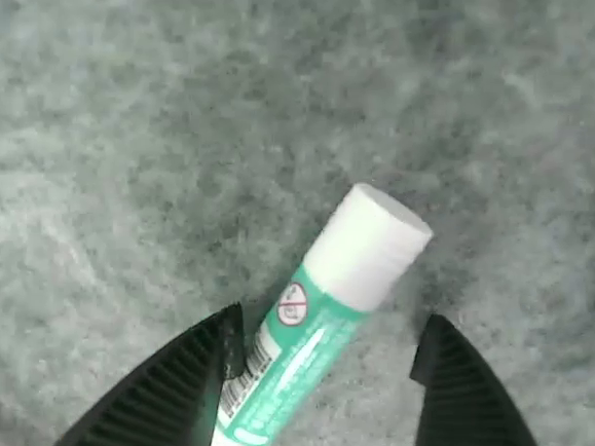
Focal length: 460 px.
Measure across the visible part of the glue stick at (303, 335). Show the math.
Real span ≈ 2.0 cm
Edge pixels: (270, 311), (335, 359)
Span in the image = √((335 - 270)² + (359 - 311)²) = 81 px
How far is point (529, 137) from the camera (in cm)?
10.3
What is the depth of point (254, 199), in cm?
11.4
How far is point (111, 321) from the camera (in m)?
0.130
